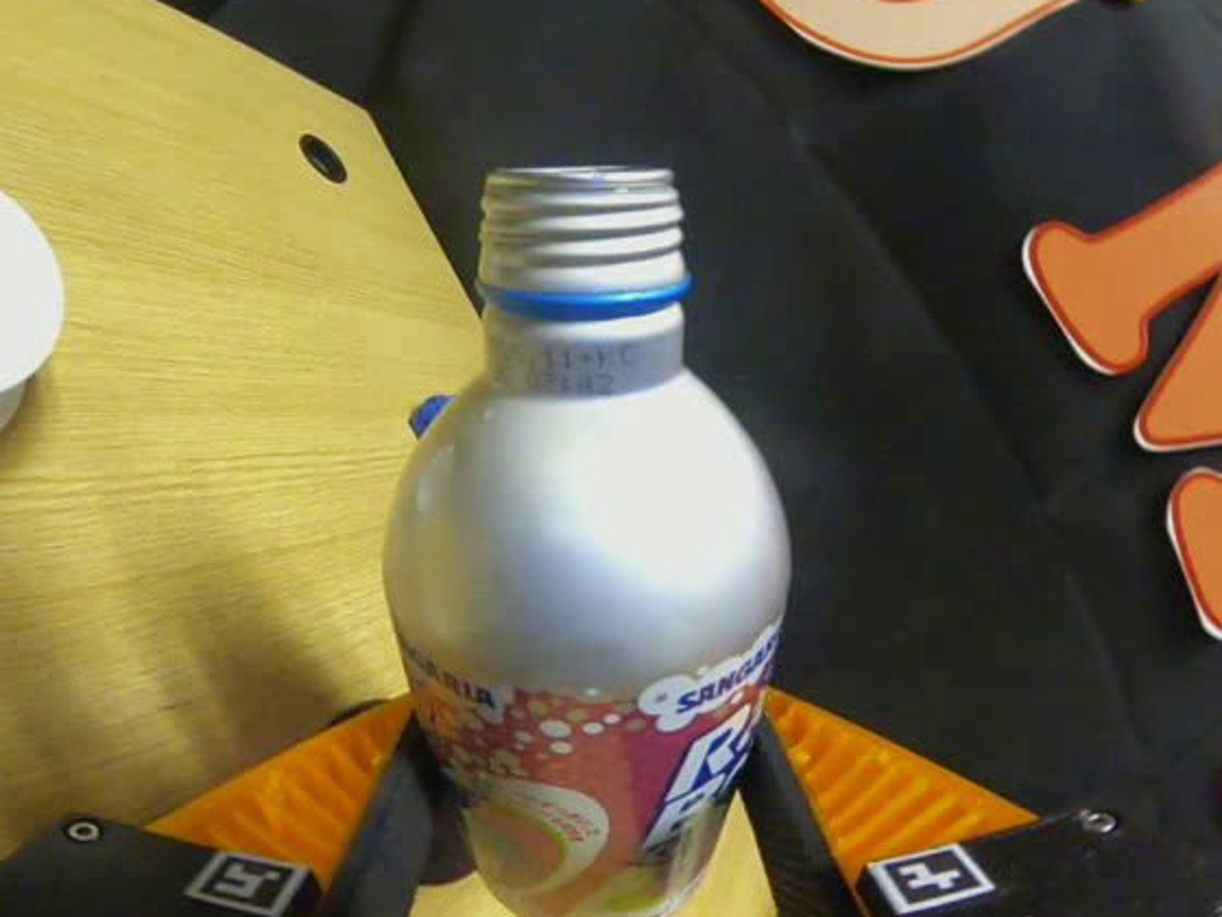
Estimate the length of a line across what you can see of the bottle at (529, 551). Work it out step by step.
Physical size ≈ 5.7 cm
Endpoints: (385, 551), (788, 551)
Apparent size = 788 - 385 = 403 px
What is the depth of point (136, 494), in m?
0.240
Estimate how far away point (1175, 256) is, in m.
0.309
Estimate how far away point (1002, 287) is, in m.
0.367
